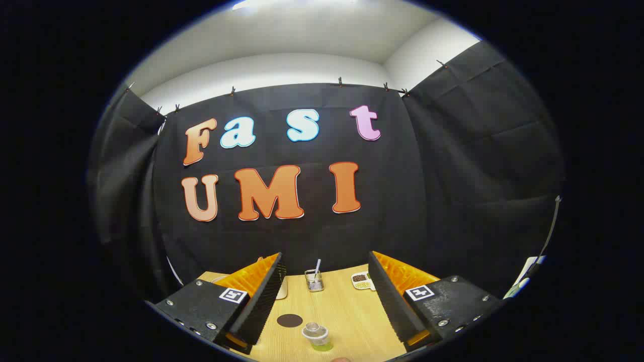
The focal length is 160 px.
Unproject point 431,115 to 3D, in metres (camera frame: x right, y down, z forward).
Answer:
(0.715, -0.561, 0.856)

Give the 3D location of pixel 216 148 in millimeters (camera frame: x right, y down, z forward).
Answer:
(-671, -277, 819)

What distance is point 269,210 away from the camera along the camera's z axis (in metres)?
0.81

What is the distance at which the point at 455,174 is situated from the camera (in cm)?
73.9

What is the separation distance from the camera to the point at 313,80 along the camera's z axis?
1156 mm

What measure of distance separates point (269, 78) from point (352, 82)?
758 millimetres

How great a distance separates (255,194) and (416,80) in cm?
168.3

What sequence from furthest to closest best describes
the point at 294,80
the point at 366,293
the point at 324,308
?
the point at 294,80 → the point at 366,293 → the point at 324,308

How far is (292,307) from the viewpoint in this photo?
18.83 inches

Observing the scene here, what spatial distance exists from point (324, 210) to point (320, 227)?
0.348 ft

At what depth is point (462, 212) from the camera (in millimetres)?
674

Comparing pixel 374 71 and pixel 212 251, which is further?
pixel 374 71

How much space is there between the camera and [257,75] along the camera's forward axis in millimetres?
1081

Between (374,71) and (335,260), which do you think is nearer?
(335,260)

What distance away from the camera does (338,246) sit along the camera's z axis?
83.8cm

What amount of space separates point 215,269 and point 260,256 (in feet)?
1.29

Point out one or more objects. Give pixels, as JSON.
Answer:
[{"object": "bottle", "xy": [316, 336]}, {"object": "wire holder", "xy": [314, 281]}]

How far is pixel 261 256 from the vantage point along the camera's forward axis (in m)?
0.79
